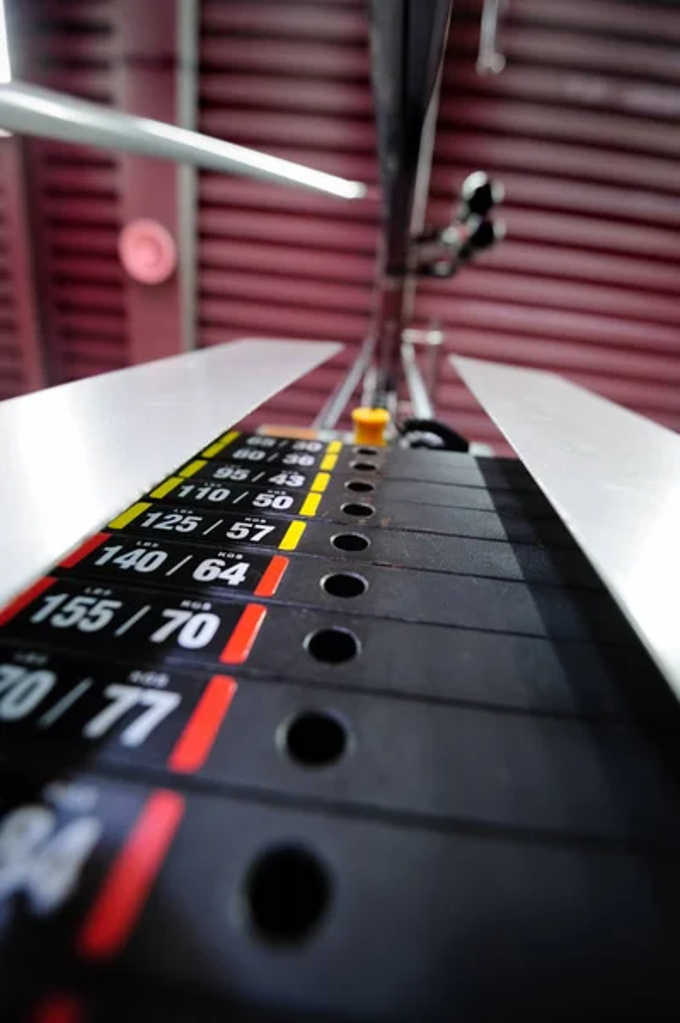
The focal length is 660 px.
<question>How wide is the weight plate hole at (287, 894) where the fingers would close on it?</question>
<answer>Best guess: 1.1 cm.</answer>
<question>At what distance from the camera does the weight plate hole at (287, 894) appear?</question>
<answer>That's 7.4 cm.</answer>
